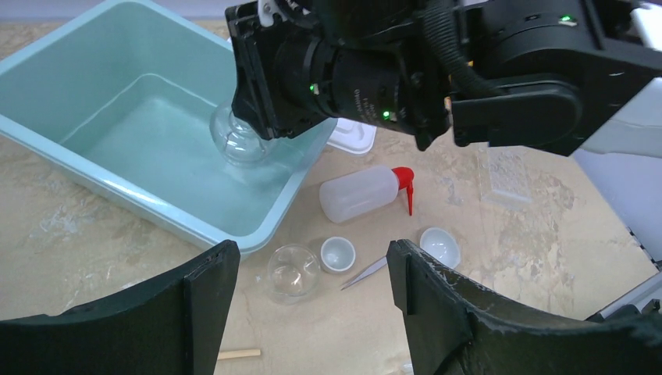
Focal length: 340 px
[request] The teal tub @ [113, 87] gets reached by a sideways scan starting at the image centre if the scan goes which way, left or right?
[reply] left
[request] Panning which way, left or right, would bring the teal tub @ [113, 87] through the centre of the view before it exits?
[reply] left
